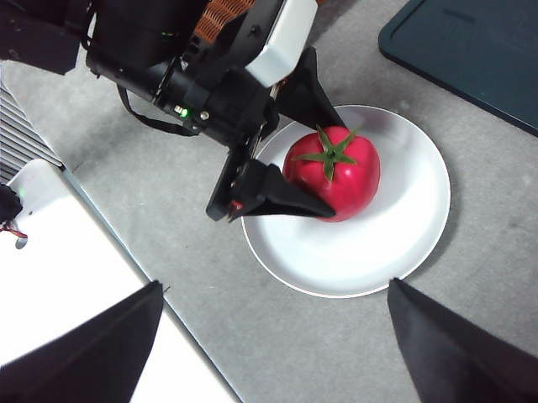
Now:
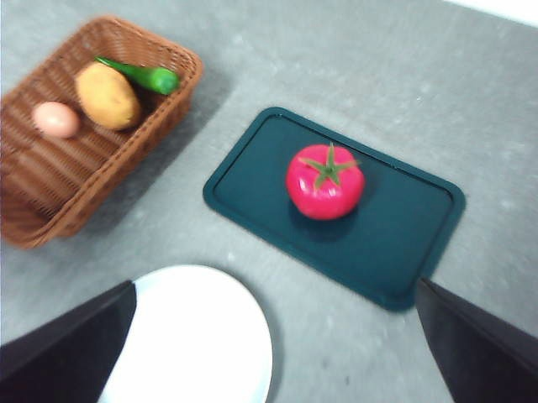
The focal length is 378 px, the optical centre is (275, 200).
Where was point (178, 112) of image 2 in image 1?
out of view
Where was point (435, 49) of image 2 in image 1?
out of view
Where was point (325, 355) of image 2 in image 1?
[517, 213]
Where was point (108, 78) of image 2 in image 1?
out of view
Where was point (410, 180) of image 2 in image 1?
out of view
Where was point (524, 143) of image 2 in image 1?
out of view
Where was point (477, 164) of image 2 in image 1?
out of view
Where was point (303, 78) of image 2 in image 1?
out of view
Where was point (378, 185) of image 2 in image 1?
out of view
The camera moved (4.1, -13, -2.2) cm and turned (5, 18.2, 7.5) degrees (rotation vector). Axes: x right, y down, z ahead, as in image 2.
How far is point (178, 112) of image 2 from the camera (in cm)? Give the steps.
Match in image 1: out of view, so can't triangulate
Depth by eye ≈ 47.8 cm
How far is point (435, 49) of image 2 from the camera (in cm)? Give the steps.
Match in image 1: out of view, so can't triangulate
Depth by eye ≈ 51.5 cm
